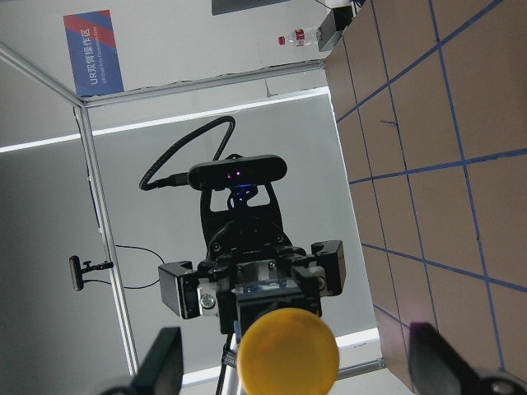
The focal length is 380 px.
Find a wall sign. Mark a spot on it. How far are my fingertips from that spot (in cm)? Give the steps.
Where the fingertips would meet: at (293, 335), depth: about 16.0 cm
Wall sign: at (93, 51), depth: about 250.1 cm
Ahead = object depth - fingertip depth = 250.1 - 16.0 = 234.1 cm
Right of the fingertips: about -113.5 cm
Down from the fingertips: about -101.5 cm
Total distance = sqrt(ahead^2 + right^2 + down^2) = sqrt(234.1^2 + (-113.5)^2 + (-101.5)^2) = 279.3 cm
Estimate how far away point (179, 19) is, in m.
2.535
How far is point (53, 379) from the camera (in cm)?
245.0
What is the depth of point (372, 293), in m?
1.458
